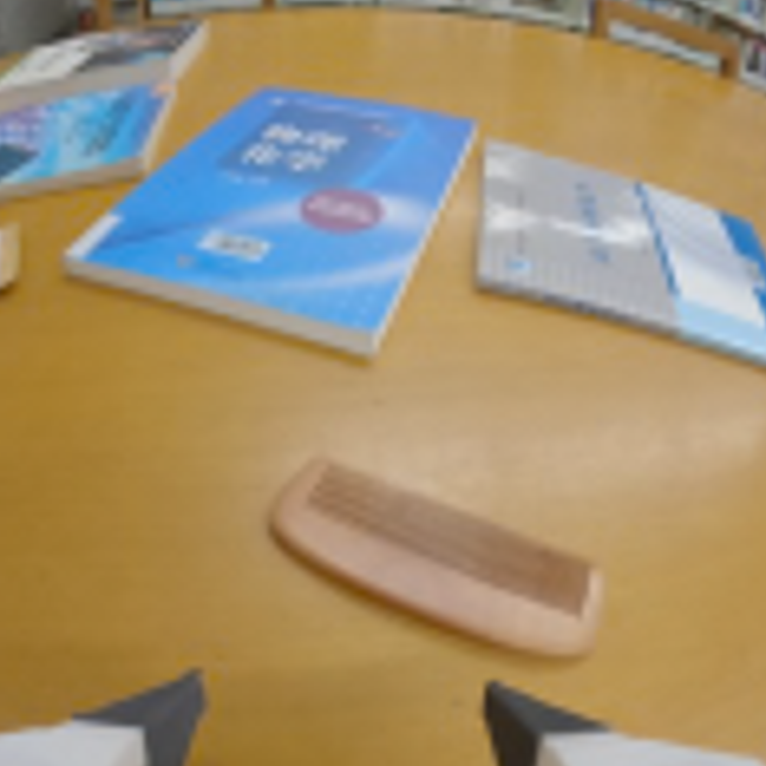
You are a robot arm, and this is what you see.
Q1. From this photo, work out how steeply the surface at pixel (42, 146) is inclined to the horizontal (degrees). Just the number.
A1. 0

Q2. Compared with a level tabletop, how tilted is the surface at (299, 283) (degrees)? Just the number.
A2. 1

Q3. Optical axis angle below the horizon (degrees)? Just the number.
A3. 50

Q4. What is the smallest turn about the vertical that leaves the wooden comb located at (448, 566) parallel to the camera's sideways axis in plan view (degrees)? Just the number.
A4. 22

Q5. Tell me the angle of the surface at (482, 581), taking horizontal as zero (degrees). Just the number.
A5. 3

